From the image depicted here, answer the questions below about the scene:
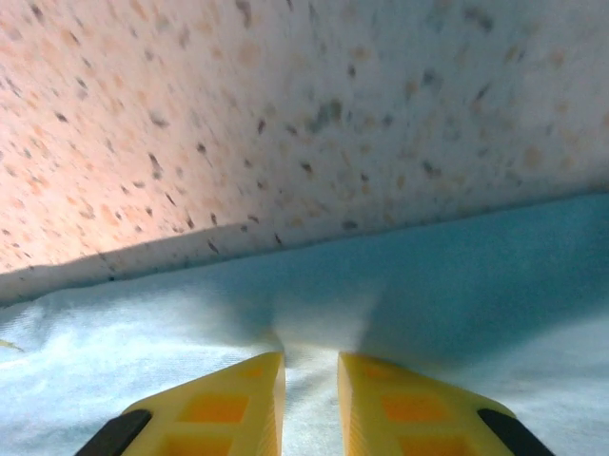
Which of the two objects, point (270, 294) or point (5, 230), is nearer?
point (270, 294)

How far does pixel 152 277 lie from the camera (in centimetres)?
9.3

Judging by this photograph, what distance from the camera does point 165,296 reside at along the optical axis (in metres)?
0.090

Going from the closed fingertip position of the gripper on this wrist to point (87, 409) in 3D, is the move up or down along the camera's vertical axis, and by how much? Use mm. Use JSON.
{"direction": "down", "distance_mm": 29}

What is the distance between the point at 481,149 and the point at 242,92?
1.63 inches

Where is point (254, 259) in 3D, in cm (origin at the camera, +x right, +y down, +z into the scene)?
(-1.1, 0.6, 8.2)

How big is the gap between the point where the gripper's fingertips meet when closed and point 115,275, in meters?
0.058

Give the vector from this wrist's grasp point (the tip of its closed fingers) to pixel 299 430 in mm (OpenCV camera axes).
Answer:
(-3, 25, 18)

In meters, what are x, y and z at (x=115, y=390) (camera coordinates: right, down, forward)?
(-0.061, 0.051, 0.119)

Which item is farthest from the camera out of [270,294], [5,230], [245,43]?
[5,230]

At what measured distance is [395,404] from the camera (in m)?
0.066

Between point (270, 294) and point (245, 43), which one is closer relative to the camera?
point (245, 43)

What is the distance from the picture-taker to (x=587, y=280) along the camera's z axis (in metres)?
0.062

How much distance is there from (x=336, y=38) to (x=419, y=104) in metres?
0.016

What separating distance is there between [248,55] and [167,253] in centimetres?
5.1

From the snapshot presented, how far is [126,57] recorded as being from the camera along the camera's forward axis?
6.8cm

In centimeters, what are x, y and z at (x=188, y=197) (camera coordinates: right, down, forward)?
(-2.5, -0.7, 8.0)

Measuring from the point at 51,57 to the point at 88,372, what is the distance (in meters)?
0.091

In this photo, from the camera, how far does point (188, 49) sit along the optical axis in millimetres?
64

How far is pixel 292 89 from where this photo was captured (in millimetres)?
63

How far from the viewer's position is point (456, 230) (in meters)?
0.066

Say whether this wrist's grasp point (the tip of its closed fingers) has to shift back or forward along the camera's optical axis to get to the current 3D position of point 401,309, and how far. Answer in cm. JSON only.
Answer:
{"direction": "back", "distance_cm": 1.7}

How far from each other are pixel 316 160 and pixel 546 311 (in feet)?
0.164

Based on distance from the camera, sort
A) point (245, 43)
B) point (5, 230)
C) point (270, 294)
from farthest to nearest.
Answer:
1. point (5, 230)
2. point (270, 294)
3. point (245, 43)

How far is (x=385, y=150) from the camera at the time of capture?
0.209 feet

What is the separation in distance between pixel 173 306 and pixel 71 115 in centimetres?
4.8
